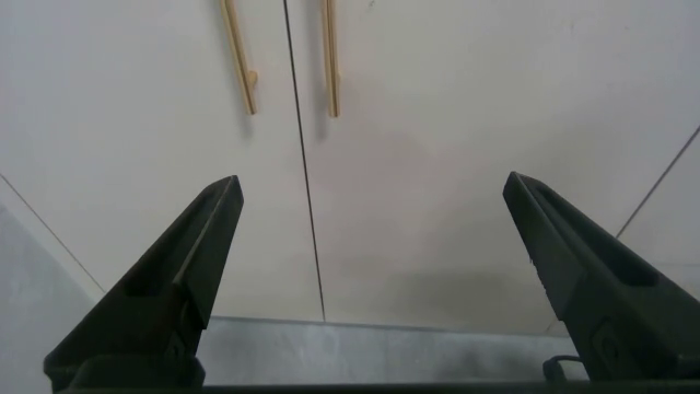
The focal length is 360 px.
What's the distance from my viewpoint to the spot at pixel (663,262)? Give it in meters. Digits only. 0.488
What's the range from the camera to the spot at pixel (91,287)? Give it in meters. Digits only. 0.626
What's the distance from my viewpoint to the spot at pixel (341,105)? Give it in meters. Digits only. 0.347
Tell me how far into the scene the spot at pixel (287,99) sits, measured from the camera. Give it in meters. Digits only. 0.346
Would the spot at pixel (316,203) be farther from the viewpoint than the spot at pixel (79,240)? (yes/no) No.
